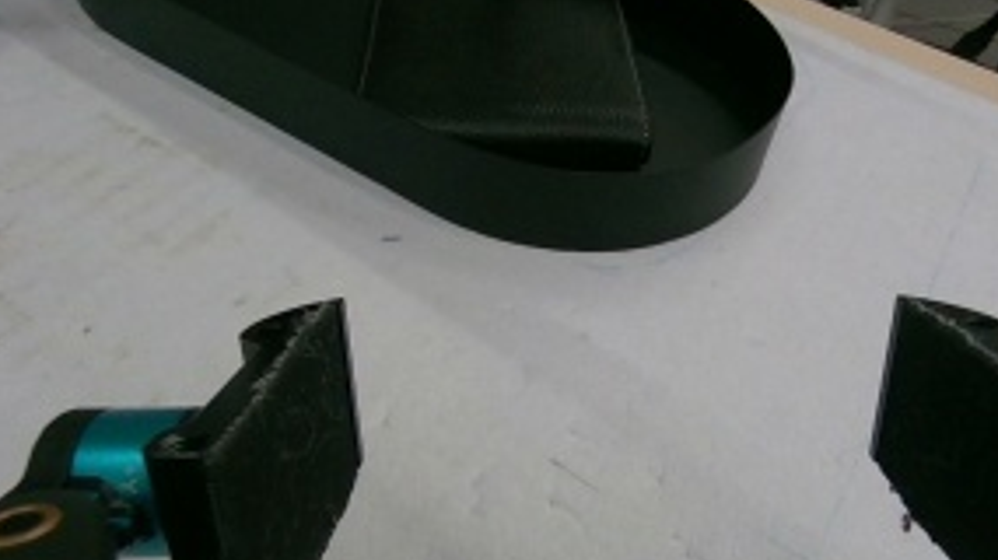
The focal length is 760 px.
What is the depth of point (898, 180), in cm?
28.0
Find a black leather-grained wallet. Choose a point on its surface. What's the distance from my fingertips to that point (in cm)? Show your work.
Where the fingertips would meet: pixel (615, 432), depth ~ 11.2 cm
Black leather-grained wallet: pixel (499, 47), depth ~ 27.3 cm
Forward = object depth - fingertip depth = 27.3 - 11.2 = 16.1 cm
Right of the fingertips ~ -2.9 cm
Down from the fingertips ~ -12.9 cm
Distance = sqrt(forward**2 + right**2 + down**2) = sqrt(16.1**2 + (-2.9)**2 + (-12.9)**2) = 20.8 cm
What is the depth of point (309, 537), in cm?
9.1
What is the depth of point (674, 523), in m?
0.181
